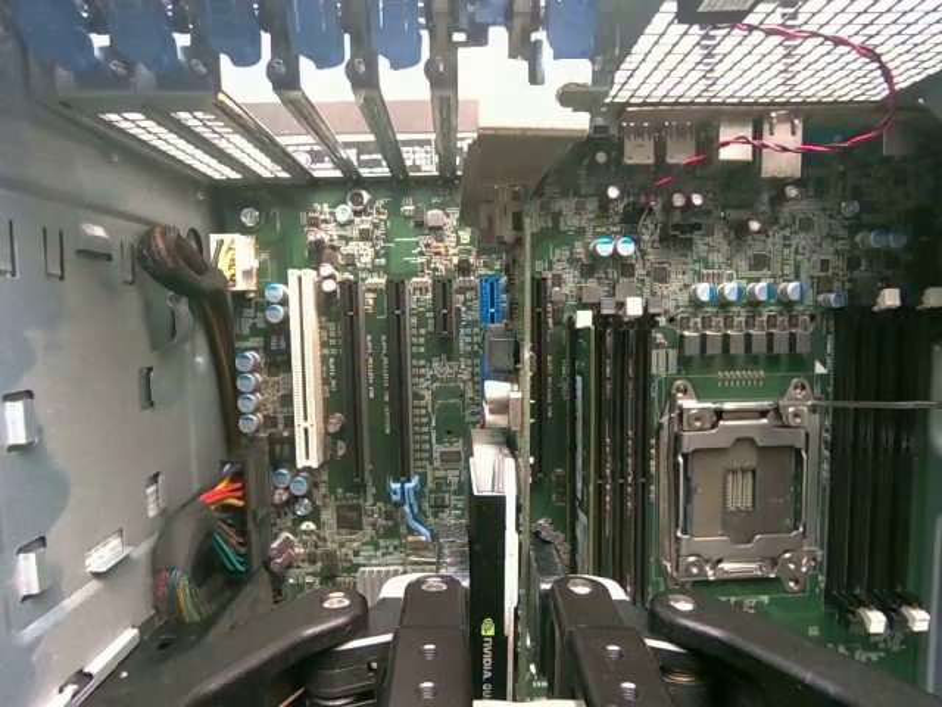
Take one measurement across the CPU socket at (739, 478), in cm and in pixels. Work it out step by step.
True size ≈ 8.3 cm
Edges: (739, 402), (739, 578)
Size in pixels = 578 - 402 = 176 px
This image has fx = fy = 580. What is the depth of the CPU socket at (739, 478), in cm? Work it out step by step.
Depth = focal length · true size / size in pixels = 580 · 8.3 / 176 = 27.4 cm
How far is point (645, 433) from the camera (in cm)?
26.5
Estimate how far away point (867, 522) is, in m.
0.271
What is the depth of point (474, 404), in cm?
26.5
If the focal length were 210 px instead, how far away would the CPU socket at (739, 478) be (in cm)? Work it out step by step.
Depth = focal length · true size / size in pixels = 210 · 8.3 / 176 = 9.9 cm
